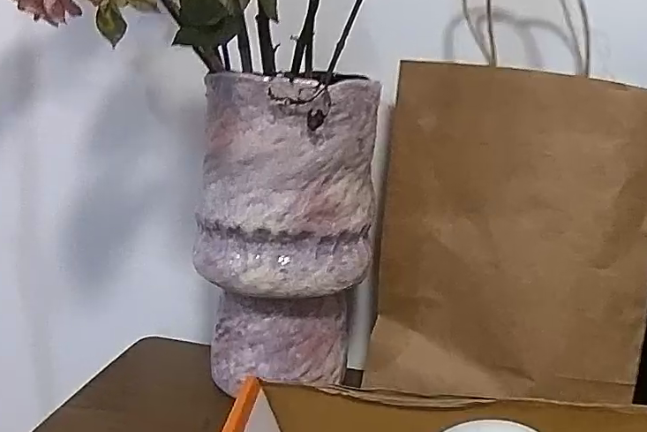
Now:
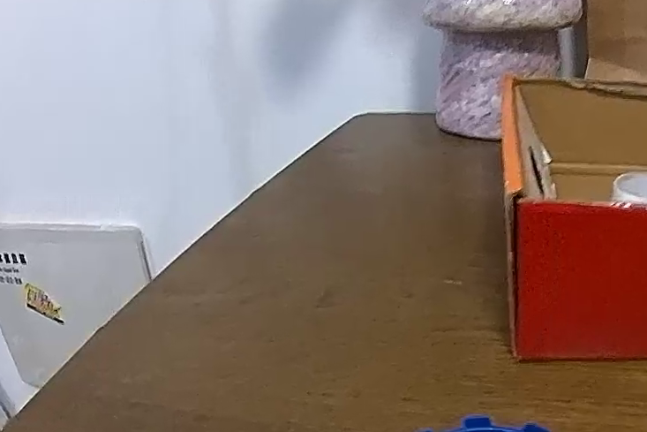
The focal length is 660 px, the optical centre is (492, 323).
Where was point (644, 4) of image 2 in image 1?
[441, 263]
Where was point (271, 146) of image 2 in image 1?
[68, 347]
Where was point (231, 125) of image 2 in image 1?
[32, 318]
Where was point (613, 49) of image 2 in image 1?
[404, 307]
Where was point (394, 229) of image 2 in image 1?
out of view
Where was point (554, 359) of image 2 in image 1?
out of view
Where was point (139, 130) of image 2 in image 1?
out of view
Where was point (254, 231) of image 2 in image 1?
out of view
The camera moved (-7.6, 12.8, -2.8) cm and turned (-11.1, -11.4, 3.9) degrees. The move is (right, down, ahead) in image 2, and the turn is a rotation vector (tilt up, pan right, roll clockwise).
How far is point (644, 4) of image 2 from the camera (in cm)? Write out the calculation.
In image 1: (441, 263)
Lens distortion: too large to triangulate
Depth by eye ~ 49.3 cm
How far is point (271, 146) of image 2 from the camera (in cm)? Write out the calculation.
In image 1: (68, 347)
Lens distortion: too large to triangulate
Depth by eye ~ 69.0 cm
